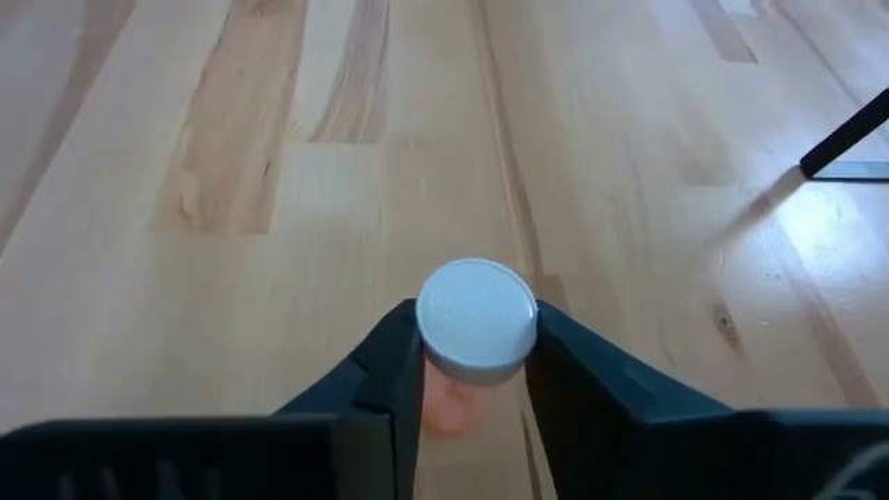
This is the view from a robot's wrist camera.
Query: How much is the width of the white cap at column 477, row 306?
(a) 1.2 cm (b) 2.5 cm
Result: (b) 2.5 cm
Query: Checking: how far is the white cap at column 477, row 306 from my camera right now?
(a) 9.5 cm (b) 3.0 cm (c) 5.4 cm (d) 16.9 cm
Result: (a) 9.5 cm
